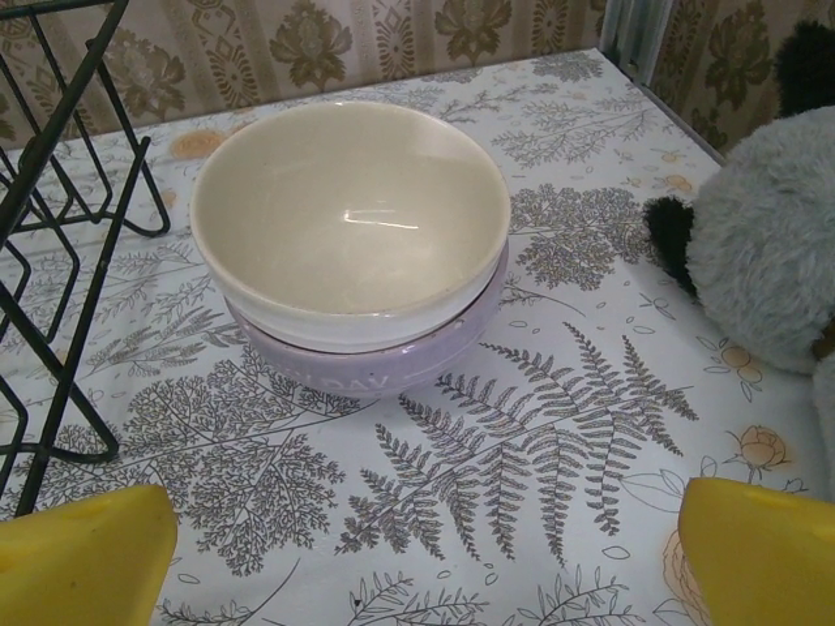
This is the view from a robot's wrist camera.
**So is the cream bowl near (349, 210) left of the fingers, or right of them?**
Left.

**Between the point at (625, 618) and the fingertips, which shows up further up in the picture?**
The fingertips.

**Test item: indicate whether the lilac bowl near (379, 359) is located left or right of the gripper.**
Left.

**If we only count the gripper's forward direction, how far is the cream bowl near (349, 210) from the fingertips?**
16.0 centimetres.

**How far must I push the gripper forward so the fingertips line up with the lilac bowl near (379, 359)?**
7.8 centimetres.

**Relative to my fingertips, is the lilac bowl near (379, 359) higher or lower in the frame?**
Higher.

